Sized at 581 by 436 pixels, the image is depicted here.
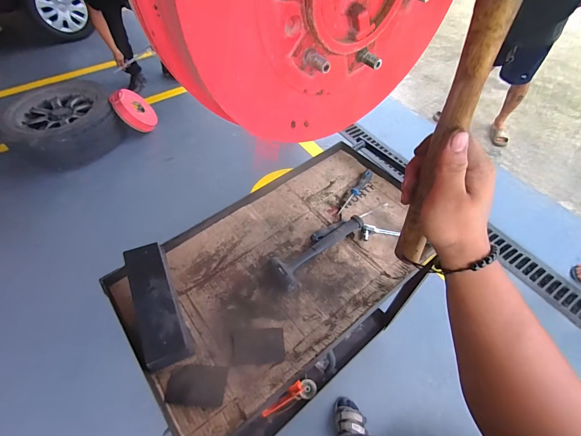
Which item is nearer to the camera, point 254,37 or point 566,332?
point 254,37

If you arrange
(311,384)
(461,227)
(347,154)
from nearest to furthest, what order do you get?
(461,227) < (347,154) < (311,384)

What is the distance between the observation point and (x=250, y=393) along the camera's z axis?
1.992 ft

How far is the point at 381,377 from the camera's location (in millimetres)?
1353

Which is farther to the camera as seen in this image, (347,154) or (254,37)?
(347,154)

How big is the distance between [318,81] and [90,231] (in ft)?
8.40

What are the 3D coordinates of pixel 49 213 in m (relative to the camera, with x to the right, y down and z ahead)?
(-1.681, -0.034, 2.158)

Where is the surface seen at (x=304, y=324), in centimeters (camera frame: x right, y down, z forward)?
(3.3, 24.1, 70.1)

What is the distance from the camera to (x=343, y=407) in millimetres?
1247

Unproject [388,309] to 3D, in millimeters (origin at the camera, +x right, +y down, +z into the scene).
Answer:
(435, 402, 1364)

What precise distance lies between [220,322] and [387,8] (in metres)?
0.66

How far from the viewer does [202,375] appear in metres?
0.64

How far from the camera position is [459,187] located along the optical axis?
265 millimetres

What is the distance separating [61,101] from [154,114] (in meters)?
0.65

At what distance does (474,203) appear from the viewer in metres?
0.27

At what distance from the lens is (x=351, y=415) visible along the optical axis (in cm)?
122.2

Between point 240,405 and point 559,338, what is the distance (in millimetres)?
1569

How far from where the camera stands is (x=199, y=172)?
2.42m

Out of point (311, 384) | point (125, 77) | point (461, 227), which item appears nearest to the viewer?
point (461, 227)

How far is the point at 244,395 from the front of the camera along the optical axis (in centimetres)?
60.6

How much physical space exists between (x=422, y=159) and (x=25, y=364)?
2827 millimetres

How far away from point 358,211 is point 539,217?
4.811 feet
